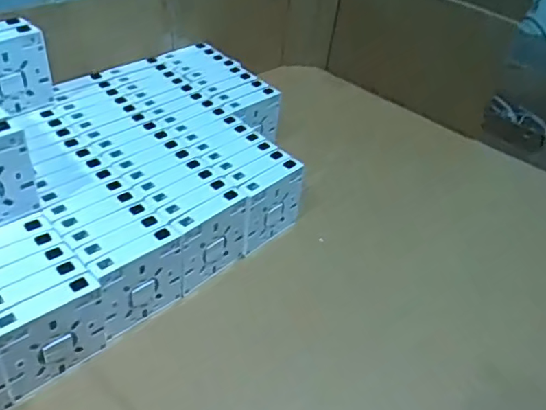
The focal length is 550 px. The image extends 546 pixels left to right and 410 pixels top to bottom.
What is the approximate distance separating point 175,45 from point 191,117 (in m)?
0.179

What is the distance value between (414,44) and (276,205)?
471mm

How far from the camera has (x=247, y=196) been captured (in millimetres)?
550

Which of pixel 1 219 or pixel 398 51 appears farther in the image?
pixel 398 51

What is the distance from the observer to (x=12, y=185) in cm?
46.2

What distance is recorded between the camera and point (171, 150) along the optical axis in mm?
591

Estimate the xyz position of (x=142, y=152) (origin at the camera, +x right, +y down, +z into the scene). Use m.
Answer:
(-0.139, -0.055, 0.581)

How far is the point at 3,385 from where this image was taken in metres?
0.424

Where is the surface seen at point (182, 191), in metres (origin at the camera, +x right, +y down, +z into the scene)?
(-0.089, -0.013, 0.541)

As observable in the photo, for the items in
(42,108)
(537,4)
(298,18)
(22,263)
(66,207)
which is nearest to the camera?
(22,263)

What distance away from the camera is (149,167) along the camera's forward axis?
56.3 cm

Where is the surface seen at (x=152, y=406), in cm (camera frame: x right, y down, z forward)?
(-10.3, 17.1, 46.5)

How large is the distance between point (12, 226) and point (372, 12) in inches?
29.63

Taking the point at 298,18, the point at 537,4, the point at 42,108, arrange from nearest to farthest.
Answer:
the point at 42,108, the point at 298,18, the point at 537,4

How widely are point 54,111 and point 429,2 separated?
0.593m

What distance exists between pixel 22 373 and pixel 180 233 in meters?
0.170

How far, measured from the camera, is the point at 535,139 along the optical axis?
45.32 inches

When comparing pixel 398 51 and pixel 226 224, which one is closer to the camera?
pixel 226 224

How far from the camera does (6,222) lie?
0.479 metres

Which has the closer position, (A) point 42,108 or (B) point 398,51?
(A) point 42,108

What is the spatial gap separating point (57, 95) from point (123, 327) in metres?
0.300

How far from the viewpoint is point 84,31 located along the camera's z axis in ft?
2.145

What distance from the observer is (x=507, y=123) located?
1284 mm
